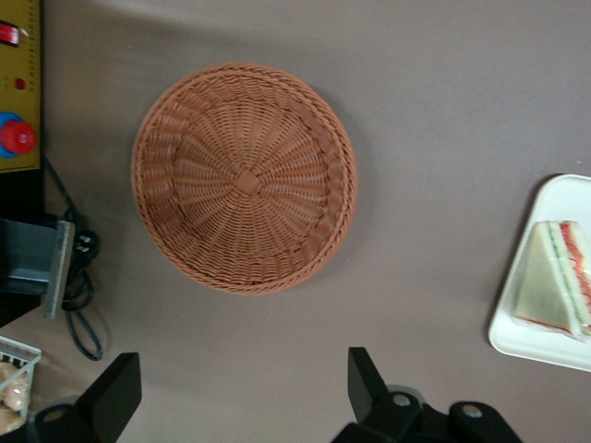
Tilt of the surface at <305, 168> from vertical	85 deg
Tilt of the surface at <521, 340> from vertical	89 deg
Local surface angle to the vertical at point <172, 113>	35 deg
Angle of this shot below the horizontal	75 deg
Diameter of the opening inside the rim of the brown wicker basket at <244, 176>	274 millimetres
